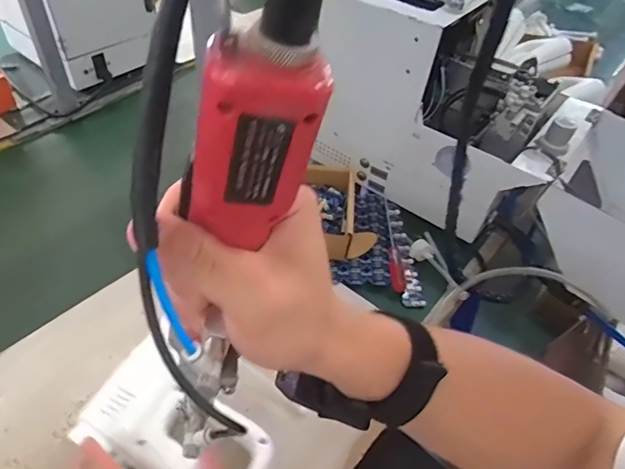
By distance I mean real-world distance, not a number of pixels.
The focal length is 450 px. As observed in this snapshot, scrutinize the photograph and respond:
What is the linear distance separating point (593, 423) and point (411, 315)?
29.1cm

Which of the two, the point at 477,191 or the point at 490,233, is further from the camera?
the point at 490,233

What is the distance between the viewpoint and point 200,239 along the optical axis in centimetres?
17.2

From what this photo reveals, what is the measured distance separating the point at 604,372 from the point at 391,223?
532mm

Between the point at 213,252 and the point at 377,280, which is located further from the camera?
the point at 377,280

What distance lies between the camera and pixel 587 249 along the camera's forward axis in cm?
56.5

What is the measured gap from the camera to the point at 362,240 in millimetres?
643

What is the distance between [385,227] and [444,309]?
14.1cm

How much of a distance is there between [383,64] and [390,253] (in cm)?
24.8

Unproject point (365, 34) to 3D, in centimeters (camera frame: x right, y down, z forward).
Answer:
(6.5, -25.4, 58.5)

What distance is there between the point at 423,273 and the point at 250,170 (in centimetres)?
51.2

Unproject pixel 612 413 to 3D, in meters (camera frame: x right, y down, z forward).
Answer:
(0.194, 0.117, 0.316)

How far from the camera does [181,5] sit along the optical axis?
0.130 m

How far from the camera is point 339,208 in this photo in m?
0.658

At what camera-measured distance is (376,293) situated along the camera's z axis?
595 millimetres

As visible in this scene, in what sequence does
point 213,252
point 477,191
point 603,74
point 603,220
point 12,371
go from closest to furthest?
point 213,252 → point 12,371 → point 603,220 → point 477,191 → point 603,74

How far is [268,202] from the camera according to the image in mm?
164

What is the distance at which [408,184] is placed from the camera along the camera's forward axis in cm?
67.3

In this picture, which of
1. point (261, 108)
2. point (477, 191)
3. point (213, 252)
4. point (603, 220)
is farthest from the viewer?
point (477, 191)

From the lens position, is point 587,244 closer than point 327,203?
Yes

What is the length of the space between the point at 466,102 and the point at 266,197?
0.562 metres

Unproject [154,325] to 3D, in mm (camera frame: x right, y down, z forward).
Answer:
(-58, 33, 161)

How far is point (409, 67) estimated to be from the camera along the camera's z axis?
0.572 meters
